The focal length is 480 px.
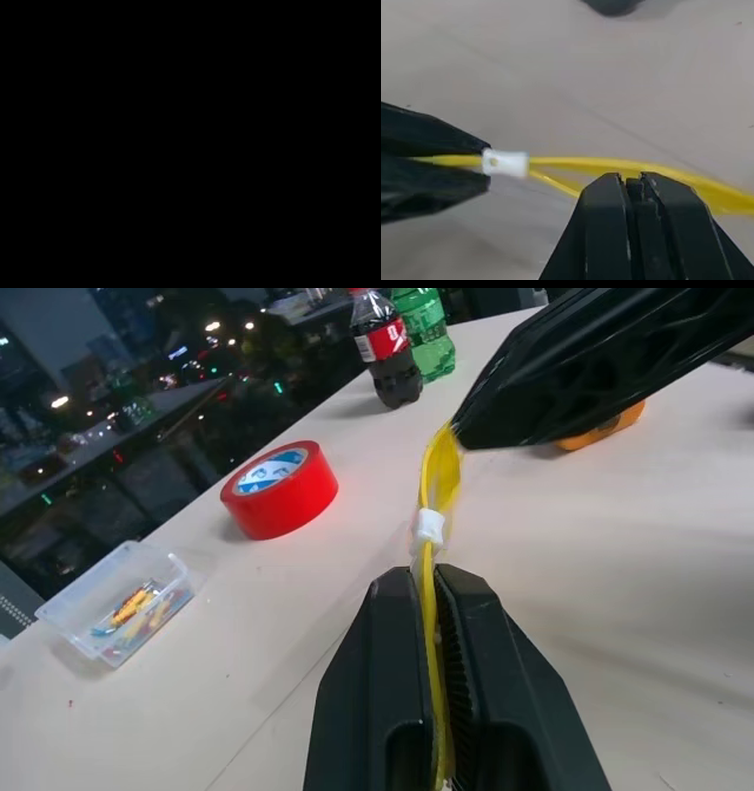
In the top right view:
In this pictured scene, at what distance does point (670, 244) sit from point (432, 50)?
15.87 inches

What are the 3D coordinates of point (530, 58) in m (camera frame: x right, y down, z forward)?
(-0.031, -0.069, 0.406)

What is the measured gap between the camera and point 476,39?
0.44m

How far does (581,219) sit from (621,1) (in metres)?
0.39

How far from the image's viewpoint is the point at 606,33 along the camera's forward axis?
42.8cm

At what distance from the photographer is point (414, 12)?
50.3cm

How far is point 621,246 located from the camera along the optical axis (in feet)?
0.22

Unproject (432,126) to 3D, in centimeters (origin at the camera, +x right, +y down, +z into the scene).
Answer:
(-3.4, -0.3, 12.0)

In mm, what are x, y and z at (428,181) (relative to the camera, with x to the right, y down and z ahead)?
(-34, 10, 118)

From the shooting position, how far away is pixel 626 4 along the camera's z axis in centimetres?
43.6

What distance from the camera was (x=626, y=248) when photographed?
0.07 m

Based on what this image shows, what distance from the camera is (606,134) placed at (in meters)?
0.32

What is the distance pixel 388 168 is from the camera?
117mm

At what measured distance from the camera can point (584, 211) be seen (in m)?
0.07
